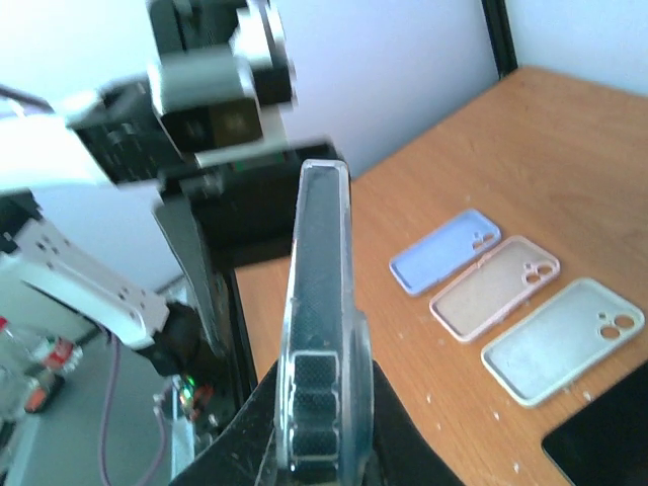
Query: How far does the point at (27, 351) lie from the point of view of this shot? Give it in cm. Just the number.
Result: 79.3
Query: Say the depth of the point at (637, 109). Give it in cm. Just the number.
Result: 56.3
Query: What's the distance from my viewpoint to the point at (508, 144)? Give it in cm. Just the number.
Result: 64.8
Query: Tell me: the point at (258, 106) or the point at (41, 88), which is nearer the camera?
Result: point at (258, 106)
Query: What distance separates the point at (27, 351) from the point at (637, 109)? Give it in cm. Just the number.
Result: 115.1
